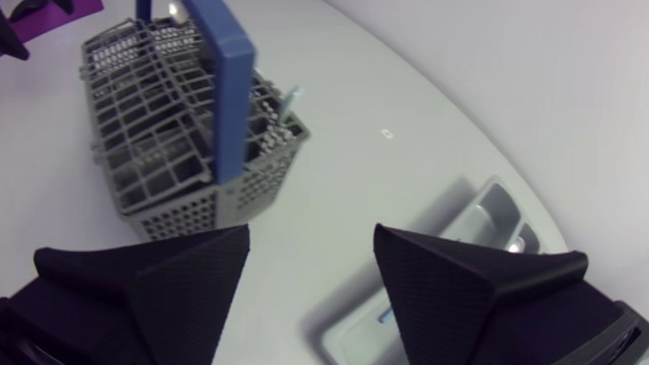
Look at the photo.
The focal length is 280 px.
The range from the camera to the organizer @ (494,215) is 40.4 centimeters.
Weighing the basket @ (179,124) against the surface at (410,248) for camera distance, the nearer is the surface at (410,248).
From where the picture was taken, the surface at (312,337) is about 24.4 centimeters away.
